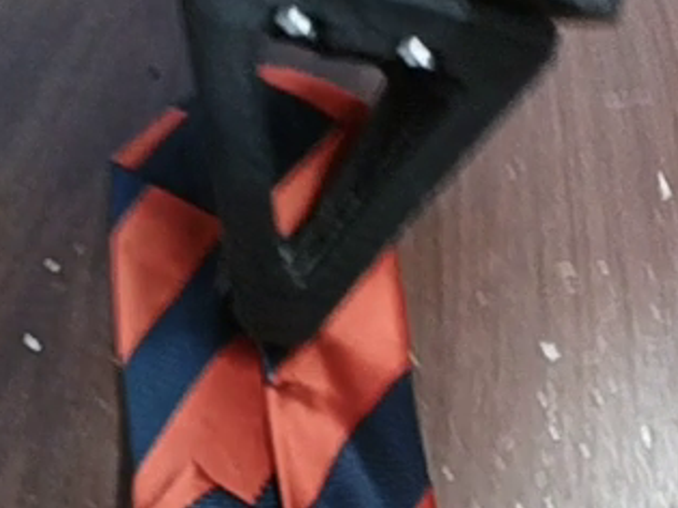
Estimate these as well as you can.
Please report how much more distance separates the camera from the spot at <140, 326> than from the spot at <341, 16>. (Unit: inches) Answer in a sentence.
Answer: Seen from the camera, the spot at <140, 326> lies further off than the spot at <341, 16> by about 1.8in.
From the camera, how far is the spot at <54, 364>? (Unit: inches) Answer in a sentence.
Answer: The spot at <54, 364> has a depth from the camera of 6.2in.
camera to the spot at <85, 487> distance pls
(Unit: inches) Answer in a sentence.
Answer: In this image, the depth of the spot at <85, 487> is roughly 5.5in.
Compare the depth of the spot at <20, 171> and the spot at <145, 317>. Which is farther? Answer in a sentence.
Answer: For the spot at <20, 171> versus the spot at <145, 317>, the deeper object is the spot at <20, 171>.
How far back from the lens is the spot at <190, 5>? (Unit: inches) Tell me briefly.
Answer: The spot at <190, 5> appears at a camera distance of 4.2in.
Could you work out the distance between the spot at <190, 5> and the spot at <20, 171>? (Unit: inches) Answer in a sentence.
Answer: The estimated distance from the spot at <20, 171> to the spot at <190, 5> is 4.2in.
